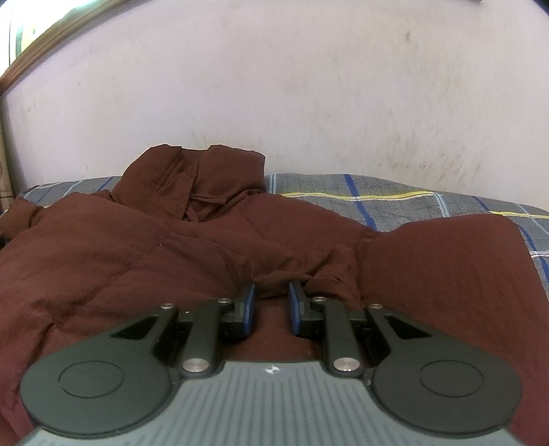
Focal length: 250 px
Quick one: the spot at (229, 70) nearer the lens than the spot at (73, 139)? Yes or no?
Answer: Yes
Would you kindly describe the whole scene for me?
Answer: A large, rumpled dark brown item with a smooth, slightly shiny surface fills the middle of the view. Behind it are a grey-blue plaid cloth and a plain pale upright surface. The black jaws of a gripper reach in from the bottom edge.
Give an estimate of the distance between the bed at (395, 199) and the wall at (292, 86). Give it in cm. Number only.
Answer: 21.7
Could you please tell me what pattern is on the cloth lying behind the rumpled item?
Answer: Plaid, with blue and yellow lines
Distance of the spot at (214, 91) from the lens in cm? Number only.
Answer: 35.2
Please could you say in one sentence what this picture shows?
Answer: The picture shows a black gripper in front of a crumpled dark brown item lying on a plaid cloth, with a pale surface behind.
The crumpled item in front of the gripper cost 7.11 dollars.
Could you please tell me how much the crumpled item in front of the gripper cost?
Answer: 7.11 dollars
